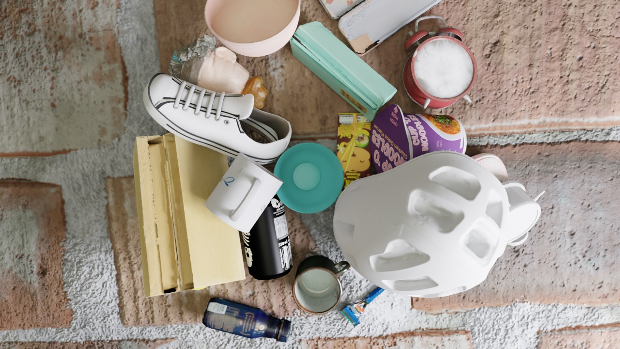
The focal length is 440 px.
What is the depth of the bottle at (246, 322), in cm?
81.9
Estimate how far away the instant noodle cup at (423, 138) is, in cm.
73.1
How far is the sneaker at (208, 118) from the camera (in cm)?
70.8
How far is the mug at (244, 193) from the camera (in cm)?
68.4
